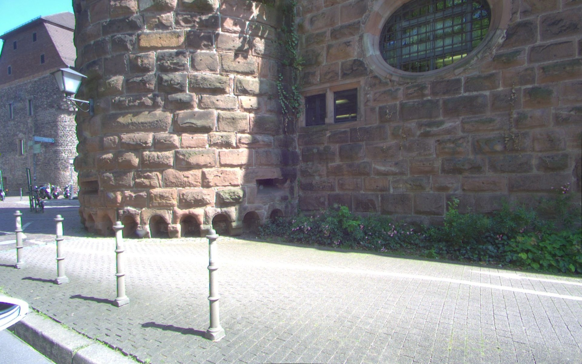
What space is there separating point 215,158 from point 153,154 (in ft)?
4.53

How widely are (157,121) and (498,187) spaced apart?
727cm

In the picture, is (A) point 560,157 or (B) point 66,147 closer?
(A) point 560,157

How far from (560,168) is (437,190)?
203 cm

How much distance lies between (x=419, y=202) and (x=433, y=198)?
284 millimetres

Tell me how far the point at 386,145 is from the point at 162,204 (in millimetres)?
5287

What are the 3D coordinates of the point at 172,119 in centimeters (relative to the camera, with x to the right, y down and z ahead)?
(-269, -148, 672)

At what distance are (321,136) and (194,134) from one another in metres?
3.13

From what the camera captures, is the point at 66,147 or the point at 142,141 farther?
the point at 66,147

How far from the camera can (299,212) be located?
26.6 feet

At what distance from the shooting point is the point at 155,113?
22.1ft

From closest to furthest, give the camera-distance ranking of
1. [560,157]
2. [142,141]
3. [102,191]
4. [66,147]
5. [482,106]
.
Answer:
[560,157] < [482,106] < [142,141] < [102,191] < [66,147]

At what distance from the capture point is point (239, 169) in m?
7.05

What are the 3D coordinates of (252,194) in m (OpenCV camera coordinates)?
(-0.94, 0.17, 7.19)

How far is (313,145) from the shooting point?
7.88 m

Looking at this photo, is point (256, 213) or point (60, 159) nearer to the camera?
point (256, 213)

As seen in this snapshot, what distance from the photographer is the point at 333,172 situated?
7567 millimetres

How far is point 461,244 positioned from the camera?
203 inches

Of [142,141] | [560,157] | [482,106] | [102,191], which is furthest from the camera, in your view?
[102,191]

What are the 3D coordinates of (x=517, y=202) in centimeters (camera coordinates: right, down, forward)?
(407, 26, 535)

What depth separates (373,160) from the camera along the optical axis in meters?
7.08

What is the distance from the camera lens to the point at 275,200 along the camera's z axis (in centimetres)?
757

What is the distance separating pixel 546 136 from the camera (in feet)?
17.8
